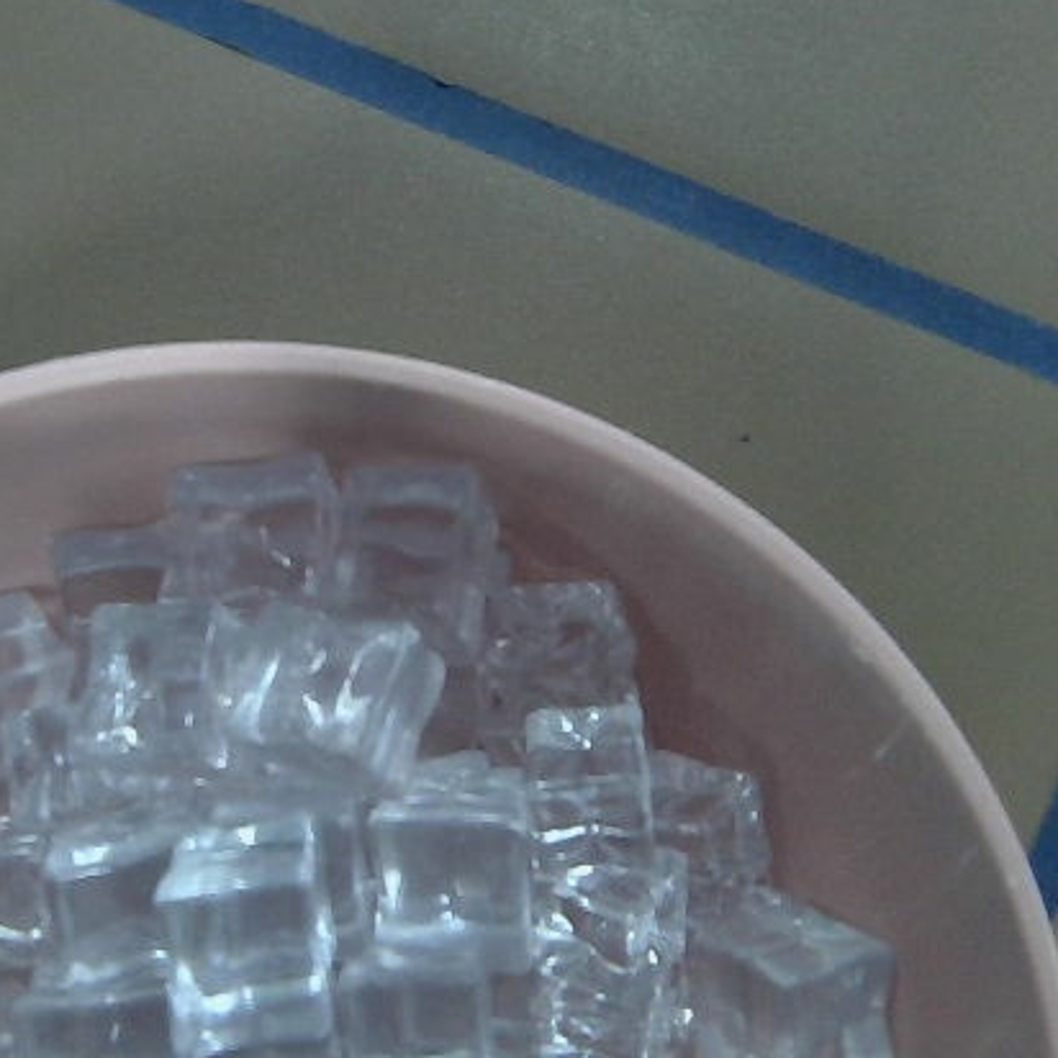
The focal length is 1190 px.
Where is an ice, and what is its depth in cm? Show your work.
Pixel: (240, 894)
Endpoints: (233, 827), (261, 1044)
Apparent span = √((261 - 233)² + (1044 - 827)²) = 219 px
Actual span ≈ 3.1 cm
Distance from the camera = focal length × actual span / apparent span = 1190 × 3.1 / 219 = 16.8 cm
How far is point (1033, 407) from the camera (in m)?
0.237
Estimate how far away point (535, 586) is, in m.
0.183
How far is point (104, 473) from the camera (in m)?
0.169
